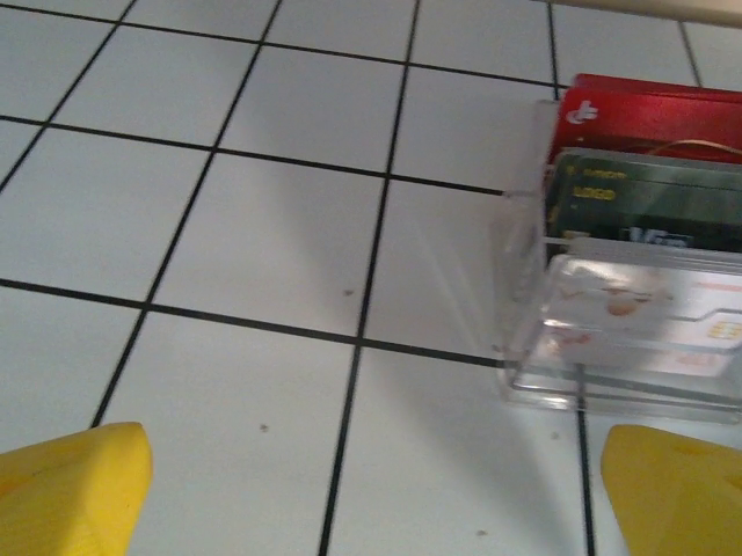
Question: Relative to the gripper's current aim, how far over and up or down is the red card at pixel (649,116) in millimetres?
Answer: Right 112 mm, up 50 mm

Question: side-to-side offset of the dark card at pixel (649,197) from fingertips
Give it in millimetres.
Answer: Right 110 mm

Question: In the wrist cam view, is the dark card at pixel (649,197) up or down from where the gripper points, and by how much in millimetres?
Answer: Up 21 mm

